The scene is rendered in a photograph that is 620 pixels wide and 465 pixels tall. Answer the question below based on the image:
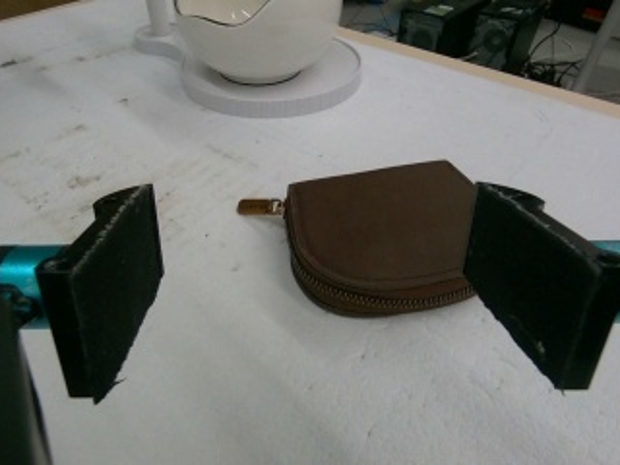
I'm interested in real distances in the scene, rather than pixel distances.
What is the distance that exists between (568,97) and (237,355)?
13.82 inches

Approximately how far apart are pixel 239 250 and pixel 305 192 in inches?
1.90

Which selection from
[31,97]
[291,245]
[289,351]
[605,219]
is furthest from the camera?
[31,97]

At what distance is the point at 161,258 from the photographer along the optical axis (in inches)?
4.55

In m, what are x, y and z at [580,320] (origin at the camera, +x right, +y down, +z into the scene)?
(0.046, 0.015, 0.076)

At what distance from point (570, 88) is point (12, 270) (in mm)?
2140

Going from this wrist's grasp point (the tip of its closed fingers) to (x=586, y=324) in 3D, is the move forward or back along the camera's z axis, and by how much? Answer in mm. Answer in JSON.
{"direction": "back", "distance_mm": 37}

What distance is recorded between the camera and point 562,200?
0.884 ft

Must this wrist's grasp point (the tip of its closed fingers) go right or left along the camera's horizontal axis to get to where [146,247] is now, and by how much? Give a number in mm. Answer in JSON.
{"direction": "left", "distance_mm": 40}

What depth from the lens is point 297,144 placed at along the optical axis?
1.018ft

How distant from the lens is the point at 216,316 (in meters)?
0.20

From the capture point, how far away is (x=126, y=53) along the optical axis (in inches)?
16.96

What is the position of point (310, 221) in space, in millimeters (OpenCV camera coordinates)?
(0, -5, 211)

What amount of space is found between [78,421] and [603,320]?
0.18 m

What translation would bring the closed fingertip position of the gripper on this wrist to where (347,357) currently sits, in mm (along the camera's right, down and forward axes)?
(16, 49, 74)

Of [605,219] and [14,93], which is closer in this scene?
[605,219]

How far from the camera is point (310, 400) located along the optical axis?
0.17 m

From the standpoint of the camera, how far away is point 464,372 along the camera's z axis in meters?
0.18

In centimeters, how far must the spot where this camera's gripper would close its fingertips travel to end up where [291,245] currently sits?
10.1

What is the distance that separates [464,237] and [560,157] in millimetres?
150

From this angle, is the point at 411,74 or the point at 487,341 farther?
the point at 411,74

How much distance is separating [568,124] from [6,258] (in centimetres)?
37.4

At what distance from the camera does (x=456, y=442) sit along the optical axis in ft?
0.54

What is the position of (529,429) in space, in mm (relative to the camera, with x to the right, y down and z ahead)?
(84, 76, 168)

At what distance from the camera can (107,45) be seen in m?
0.45

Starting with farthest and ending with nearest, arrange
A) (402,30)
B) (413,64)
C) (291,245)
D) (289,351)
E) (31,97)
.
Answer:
(402,30), (413,64), (31,97), (291,245), (289,351)

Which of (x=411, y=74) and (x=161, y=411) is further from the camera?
(x=411, y=74)
